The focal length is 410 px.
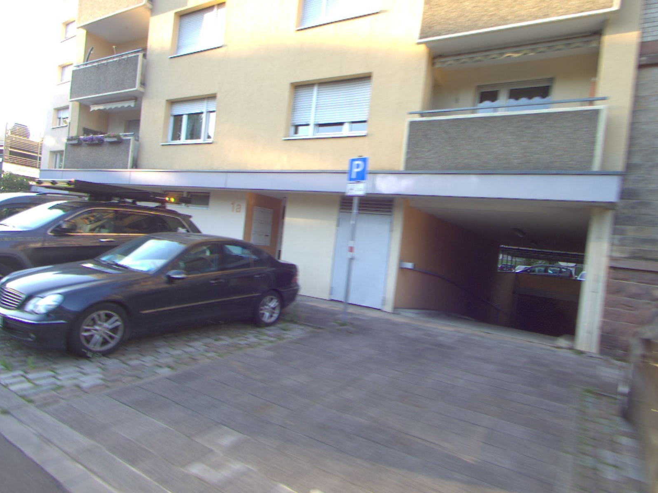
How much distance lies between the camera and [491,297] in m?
18.2

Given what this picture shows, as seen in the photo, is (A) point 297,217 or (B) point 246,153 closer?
(A) point 297,217

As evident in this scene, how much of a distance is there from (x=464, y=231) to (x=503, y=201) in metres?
5.73

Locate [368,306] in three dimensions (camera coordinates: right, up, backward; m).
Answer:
(0.92, -1.33, -9.26)

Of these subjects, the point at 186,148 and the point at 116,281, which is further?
the point at 186,148

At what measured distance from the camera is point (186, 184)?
461 inches

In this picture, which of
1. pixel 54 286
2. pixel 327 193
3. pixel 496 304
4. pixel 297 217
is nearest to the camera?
pixel 54 286

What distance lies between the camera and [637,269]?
648 centimetres

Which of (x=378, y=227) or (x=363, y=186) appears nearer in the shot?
(x=363, y=186)

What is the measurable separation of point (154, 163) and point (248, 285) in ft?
30.3

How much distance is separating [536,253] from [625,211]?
13937 mm

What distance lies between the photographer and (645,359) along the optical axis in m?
3.03

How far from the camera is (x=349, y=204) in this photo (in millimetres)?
9713

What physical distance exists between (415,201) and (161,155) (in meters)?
8.81

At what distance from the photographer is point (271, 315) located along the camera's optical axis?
697 cm

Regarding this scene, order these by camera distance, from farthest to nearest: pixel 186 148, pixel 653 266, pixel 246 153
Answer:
pixel 186 148 > pixel 246 153 > pixel 653 266

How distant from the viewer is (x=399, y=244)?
29.5ft

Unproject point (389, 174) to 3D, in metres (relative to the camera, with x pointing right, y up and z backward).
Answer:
(1.24, 1.40, -8.29)

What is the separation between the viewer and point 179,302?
535 centimetres

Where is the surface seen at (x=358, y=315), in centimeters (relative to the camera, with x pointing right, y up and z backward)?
(62, -136, -829)

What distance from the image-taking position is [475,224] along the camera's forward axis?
37.6ft

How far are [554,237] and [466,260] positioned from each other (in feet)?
9.17

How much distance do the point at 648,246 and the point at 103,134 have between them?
18.8 metres
